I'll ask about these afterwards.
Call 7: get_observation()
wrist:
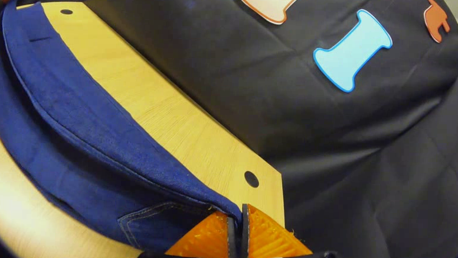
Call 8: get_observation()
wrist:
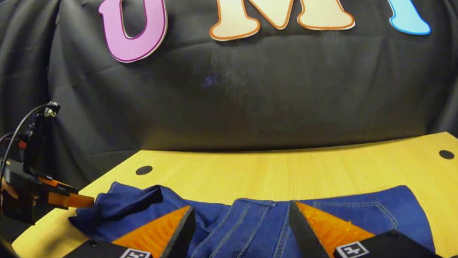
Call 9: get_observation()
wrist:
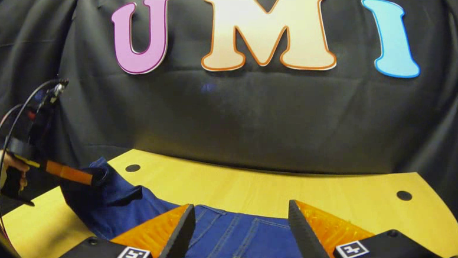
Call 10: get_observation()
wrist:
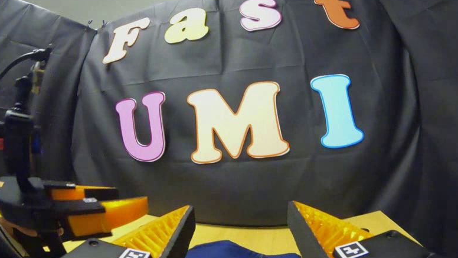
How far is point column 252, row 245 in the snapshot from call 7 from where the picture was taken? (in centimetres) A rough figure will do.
approximately 8 cm
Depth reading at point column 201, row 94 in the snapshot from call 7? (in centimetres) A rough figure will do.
approximately 53 cm
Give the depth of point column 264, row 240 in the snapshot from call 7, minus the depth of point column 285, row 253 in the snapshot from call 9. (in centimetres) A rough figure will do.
-15 cm
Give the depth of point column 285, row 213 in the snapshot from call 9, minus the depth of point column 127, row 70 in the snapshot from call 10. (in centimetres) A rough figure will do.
-51 cm
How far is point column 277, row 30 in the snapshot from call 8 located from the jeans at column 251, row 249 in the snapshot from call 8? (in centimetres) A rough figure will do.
approximately 49 cm
